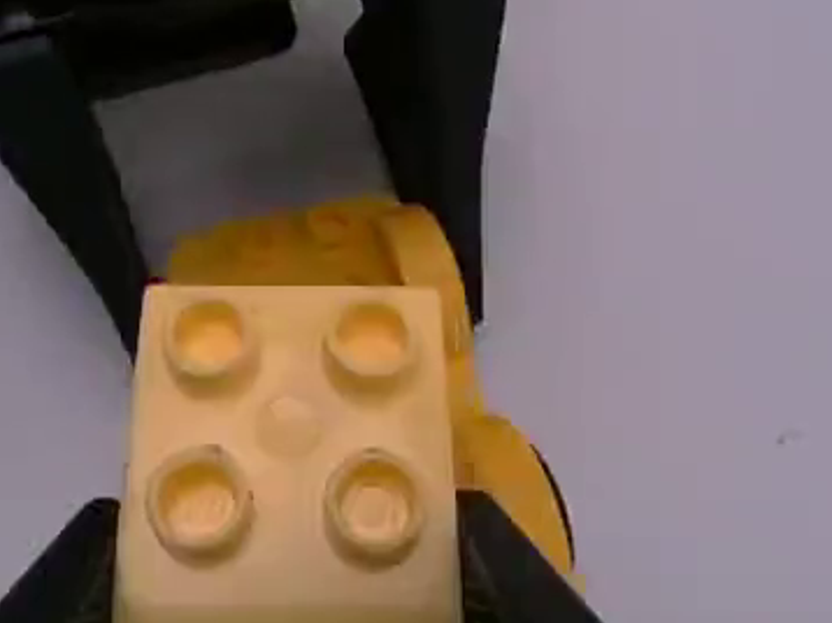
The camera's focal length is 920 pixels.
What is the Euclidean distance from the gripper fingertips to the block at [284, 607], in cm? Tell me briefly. Approximately 0.9 cm.
